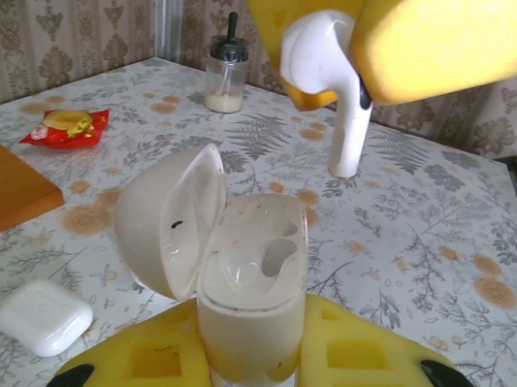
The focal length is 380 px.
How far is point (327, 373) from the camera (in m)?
0.059
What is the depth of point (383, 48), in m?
0.060
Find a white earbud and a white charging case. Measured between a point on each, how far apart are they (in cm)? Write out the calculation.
White earbud: at (316, 65), depth ≈ 6.6 cm
White charging case: at (239, 254), depth ≈ 7.6 cm
Gap across the image ≈ 3.8 cm
Depth gap = 7.6 − 6.6 = 1.0 cm
Straight-line distance = √(gap across the image² + depth gap²) = √(3.8² + 1.0²) = 3.9 cm
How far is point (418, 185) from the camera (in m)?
0.515
